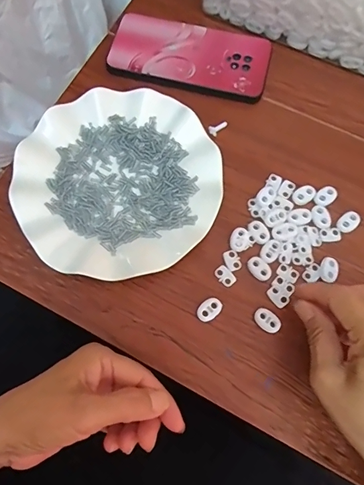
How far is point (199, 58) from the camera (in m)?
0.409
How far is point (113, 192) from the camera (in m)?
0.351
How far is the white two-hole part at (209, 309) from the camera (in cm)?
33.5
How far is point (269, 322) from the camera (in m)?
0.331
